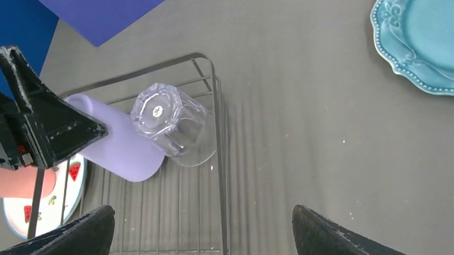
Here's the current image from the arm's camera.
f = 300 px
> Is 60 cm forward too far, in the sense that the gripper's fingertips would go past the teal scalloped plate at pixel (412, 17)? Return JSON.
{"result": true}
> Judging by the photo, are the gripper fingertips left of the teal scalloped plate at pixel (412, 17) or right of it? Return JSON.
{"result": "left"}
